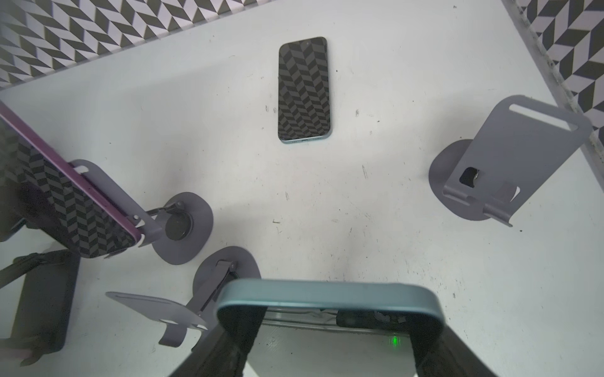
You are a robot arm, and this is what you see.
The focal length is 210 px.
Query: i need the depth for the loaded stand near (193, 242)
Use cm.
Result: The depth is 26.2 cm.
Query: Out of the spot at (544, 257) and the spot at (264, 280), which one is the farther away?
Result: The spot at (544, 257).
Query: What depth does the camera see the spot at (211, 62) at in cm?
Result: Somewhere near 33.8 cm.
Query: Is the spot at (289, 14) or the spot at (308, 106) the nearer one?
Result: Should be the spot at (308, 106).
